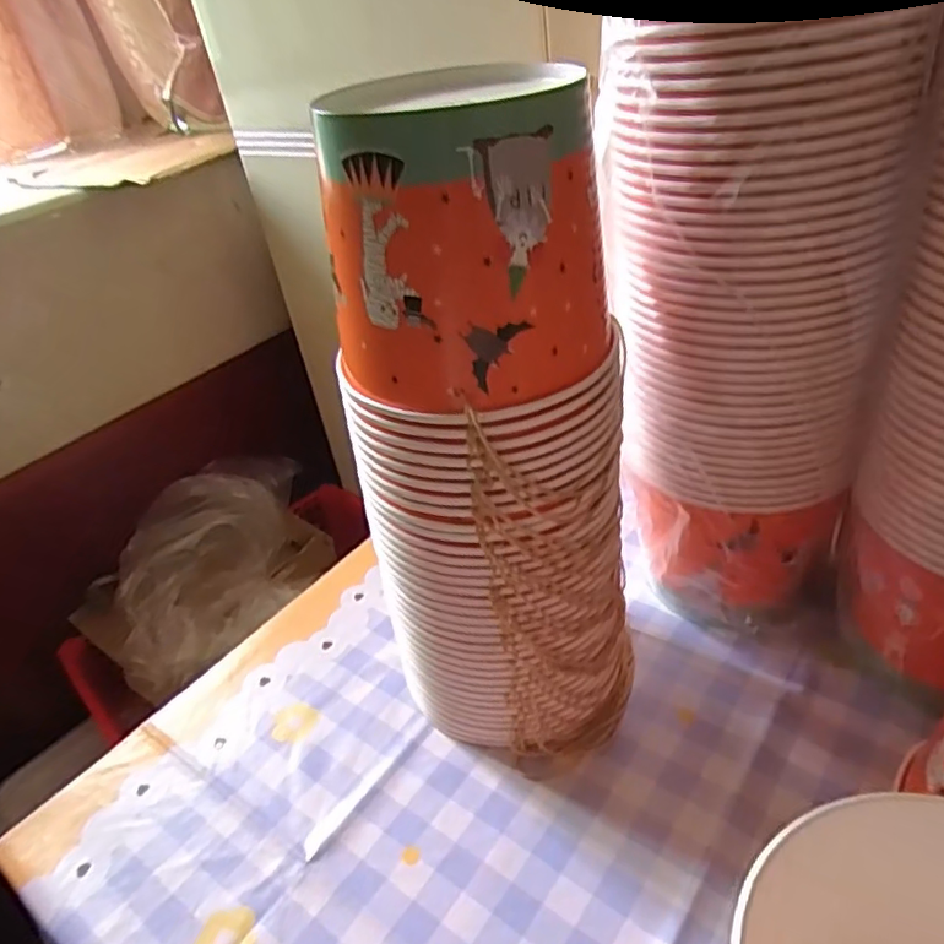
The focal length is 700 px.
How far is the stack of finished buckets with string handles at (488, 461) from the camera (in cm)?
41.8
